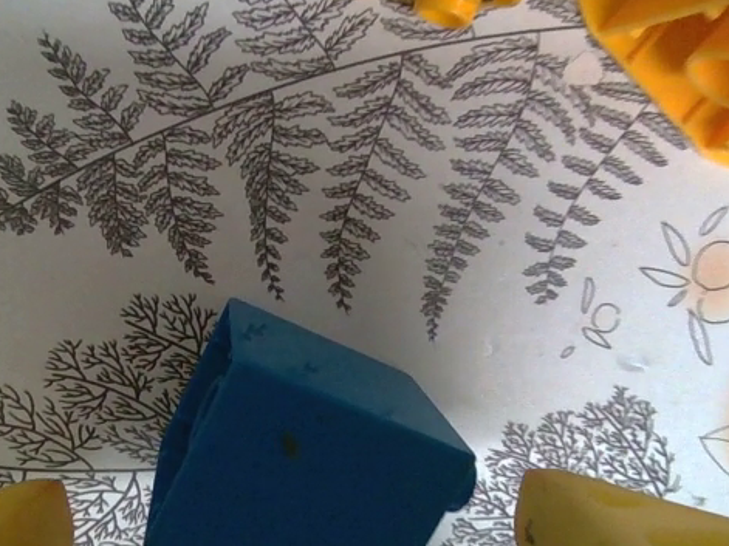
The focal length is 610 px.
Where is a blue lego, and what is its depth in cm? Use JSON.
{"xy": [308, 469], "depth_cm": 8.2}
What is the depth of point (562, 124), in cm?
10.8
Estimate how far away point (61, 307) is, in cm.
10.6
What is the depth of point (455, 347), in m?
0.115
